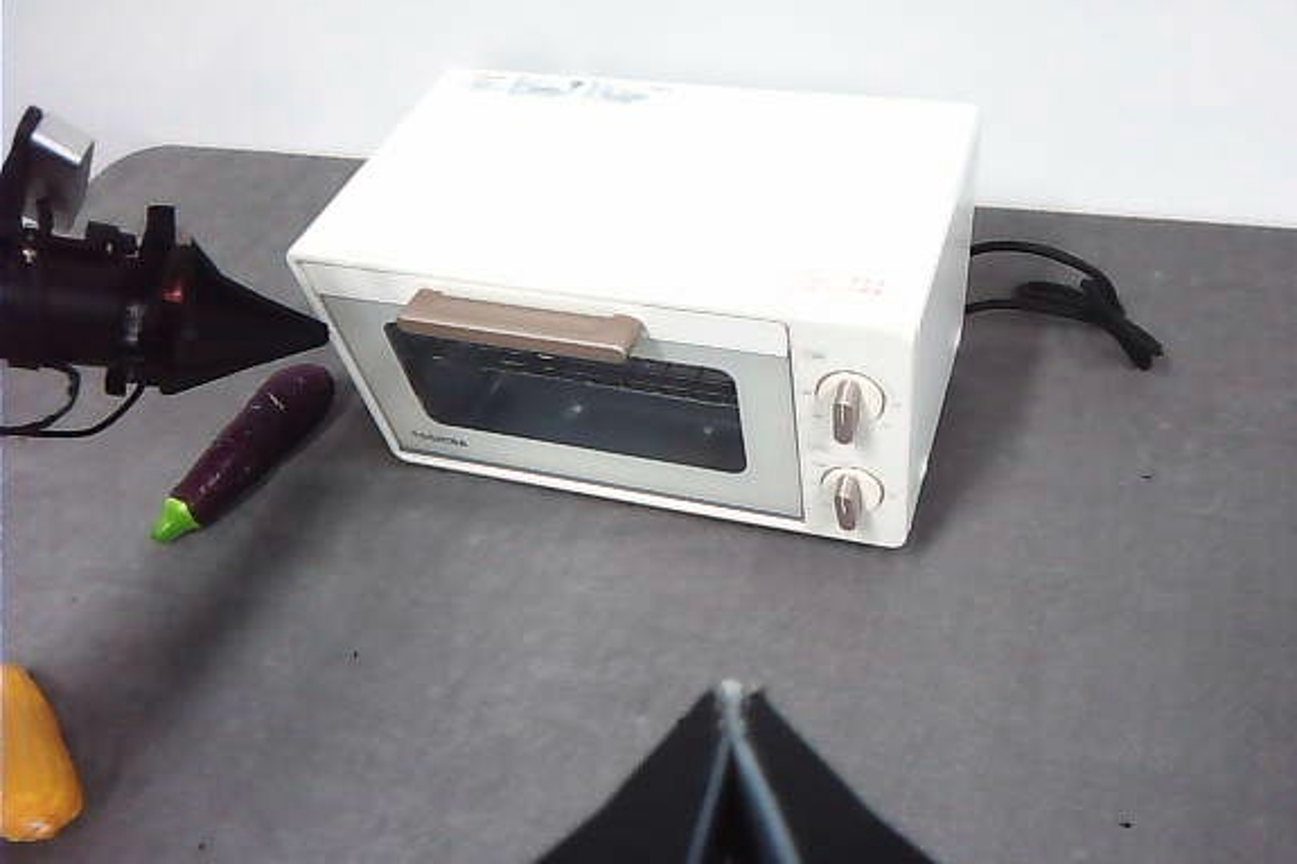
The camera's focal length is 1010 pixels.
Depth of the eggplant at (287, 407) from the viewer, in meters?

0.759 meters

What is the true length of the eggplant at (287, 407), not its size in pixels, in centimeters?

17.4 centimeters

